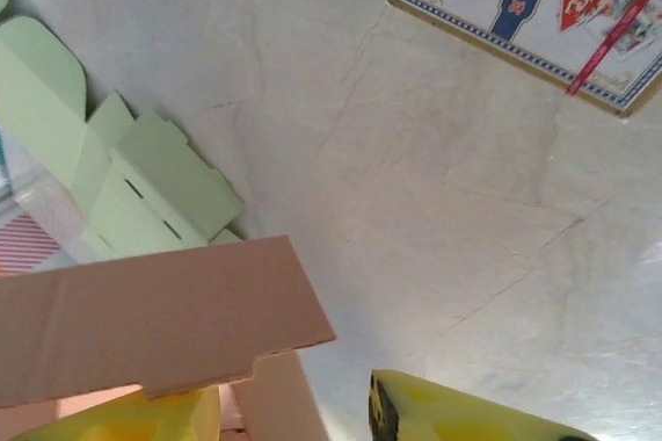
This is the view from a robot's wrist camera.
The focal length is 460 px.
<question>Quick one: is the green carton blank at (x=117, y=173) right or left of the gripper in the frame?</question>
<answer>Left.</answer>
<question>Is a 11cm forward movement of the gripper going to overshoot the green carton blank at (x=117, y=173) with the fingertips? True or false?</question>
<answer>False.</answer>
